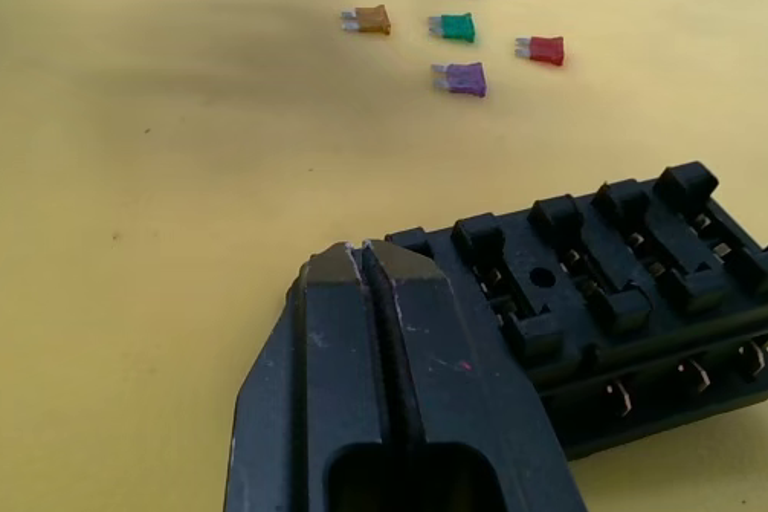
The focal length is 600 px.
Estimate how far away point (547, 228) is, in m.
0.13
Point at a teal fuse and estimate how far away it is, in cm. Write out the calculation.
Position in the image: (451, 25)
Endpoints: (429, 27), (474, 27)
Size in the image = 474 − 429 = 45 px
Actual size ≈ 1.8 cm
Distance = focal length × actual size ÷ size in the image = 600 × 1.8 ÷ 45 = 24.0 cm
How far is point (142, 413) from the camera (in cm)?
11.7
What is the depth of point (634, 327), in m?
0.11
